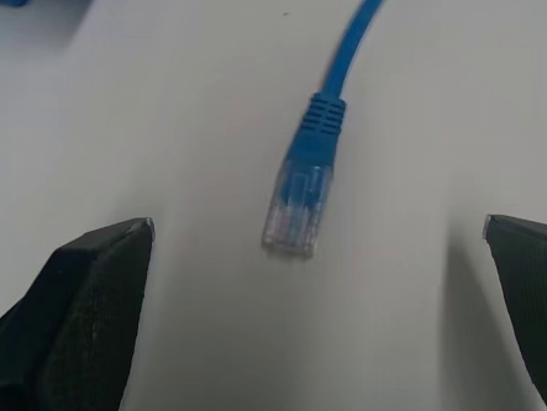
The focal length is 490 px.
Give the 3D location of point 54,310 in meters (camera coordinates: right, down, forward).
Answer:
(-0.029, 0.014, 0.065)

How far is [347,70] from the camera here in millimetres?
141

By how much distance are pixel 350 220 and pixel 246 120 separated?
40 mm

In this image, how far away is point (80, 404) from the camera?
67mm

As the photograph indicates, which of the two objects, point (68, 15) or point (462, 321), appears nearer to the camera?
point (462, 321)

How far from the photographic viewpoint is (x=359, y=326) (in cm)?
11.2

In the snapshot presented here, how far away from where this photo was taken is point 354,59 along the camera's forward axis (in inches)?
5.66

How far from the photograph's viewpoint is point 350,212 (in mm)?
123

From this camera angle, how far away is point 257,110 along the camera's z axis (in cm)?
13.6

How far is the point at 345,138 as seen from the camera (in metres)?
0.132

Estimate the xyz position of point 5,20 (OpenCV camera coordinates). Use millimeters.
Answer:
(-86, -60, 154)

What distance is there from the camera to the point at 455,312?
0.370 feet

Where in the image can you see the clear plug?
[300, 206]

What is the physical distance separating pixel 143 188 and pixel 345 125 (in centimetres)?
5.7

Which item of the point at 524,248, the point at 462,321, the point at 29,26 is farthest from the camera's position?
the point at 29,26

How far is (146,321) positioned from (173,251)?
1.8cm

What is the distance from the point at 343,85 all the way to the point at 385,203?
38 millimetres

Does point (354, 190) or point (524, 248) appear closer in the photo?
point (524, 248)
